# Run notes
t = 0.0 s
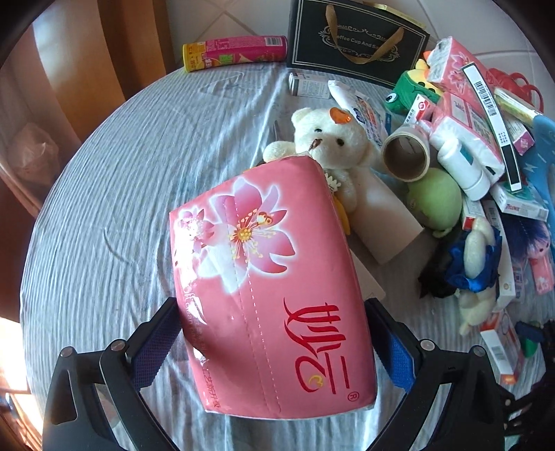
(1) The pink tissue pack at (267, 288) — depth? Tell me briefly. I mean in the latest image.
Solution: I'd estimate 82 mm.
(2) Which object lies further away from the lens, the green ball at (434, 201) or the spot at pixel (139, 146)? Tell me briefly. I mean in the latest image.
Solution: The spot at pixel (139, 146) is deeper.
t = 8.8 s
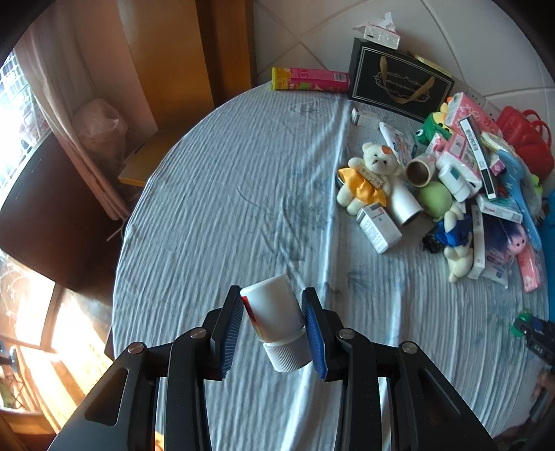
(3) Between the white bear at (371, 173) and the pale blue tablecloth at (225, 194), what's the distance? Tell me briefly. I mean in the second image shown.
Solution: Looks like 215 mm.
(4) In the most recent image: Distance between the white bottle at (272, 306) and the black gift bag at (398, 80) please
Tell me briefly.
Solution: Around 601 mm.
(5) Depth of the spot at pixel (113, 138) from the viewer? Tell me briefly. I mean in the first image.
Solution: It's roughly 226 mm from the lens.
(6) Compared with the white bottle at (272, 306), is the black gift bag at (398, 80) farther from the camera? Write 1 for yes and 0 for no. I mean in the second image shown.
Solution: 1
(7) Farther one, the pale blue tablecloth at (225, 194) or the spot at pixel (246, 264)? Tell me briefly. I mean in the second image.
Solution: That's the pale blue tablecloth at (225, 194).
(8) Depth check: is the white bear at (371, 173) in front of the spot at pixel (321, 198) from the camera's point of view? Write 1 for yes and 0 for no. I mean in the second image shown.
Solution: 1
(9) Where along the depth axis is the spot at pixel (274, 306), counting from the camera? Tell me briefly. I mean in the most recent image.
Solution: About 101 mm.
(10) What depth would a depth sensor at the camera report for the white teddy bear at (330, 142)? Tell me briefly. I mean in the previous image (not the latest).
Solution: 116 mm.
